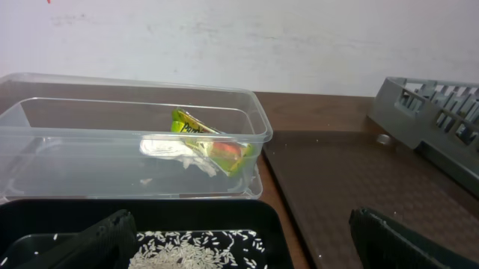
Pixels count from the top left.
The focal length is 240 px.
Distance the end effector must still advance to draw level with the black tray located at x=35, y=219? Approximately 0.102 meters.
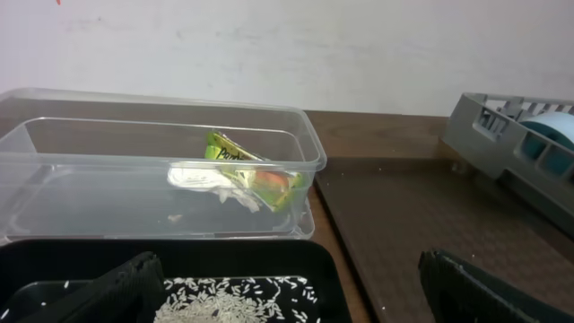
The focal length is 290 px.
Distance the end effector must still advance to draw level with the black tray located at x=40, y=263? Approximately 0.101 meters.
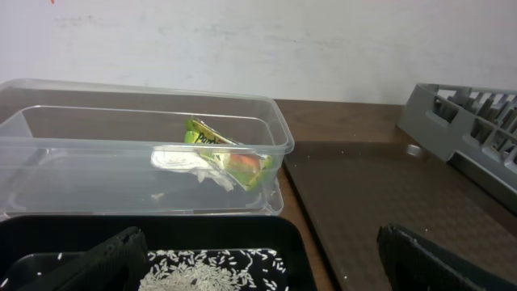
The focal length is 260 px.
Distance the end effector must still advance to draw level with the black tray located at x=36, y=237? Approximately 0.102 meters.
